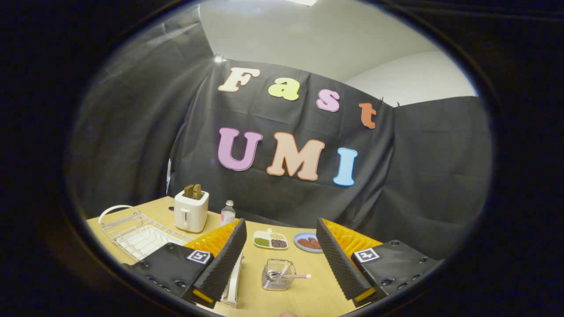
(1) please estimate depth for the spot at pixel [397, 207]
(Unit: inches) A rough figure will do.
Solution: Approximately 31 inches
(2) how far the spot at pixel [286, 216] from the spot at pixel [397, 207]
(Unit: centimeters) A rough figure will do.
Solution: Approximately 86 centimeters
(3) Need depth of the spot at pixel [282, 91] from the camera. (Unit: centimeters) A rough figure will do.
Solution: Approximately 102 centimeters
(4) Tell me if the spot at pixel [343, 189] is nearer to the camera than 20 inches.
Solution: No
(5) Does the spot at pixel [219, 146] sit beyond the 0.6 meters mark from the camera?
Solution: Yes
